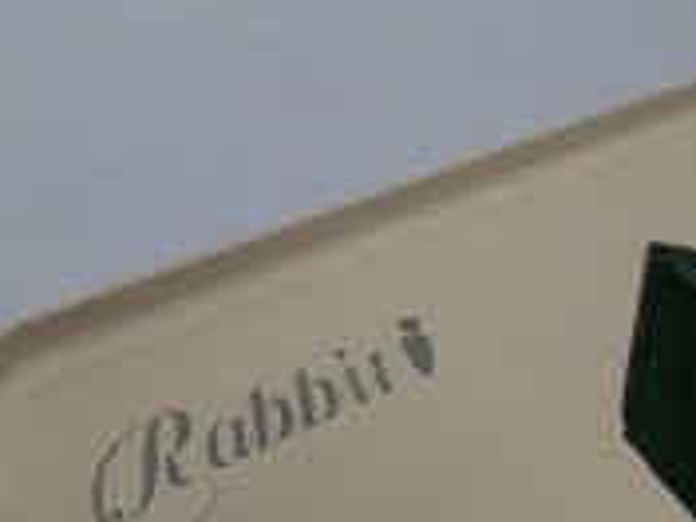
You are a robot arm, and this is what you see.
Estimate how far pixel 460,294 lies from pixel 504,361 in the physical scene. (in metres) Use a full sentence.
distance from pixel 504,361 to pixel 460,294 is roughly 0.025 m
Determine whether pixel 460,294 or pixel 160,136 is closer to the camera. Use a full sentence.
Between pixel 160,136 and pixel 460,294, the nearer to the camera turns out to be pixel 460,294.
Tell me how far it is between pixel 571,128 and pixel 512,342. (in metres) Use a full sentence.
The distance of pixel 571,128 from pixel 512,342 is about 0.097 m.
In this photo, does pixel 512,342 lie less than 0.1 m from the point the shot was taken from? Yes or no?
no
In this picture, how far from the camera is pixel 504,361, in metres? Use a full sentence.
The distance between the lens and pixel 504,361 is 0.243 m.
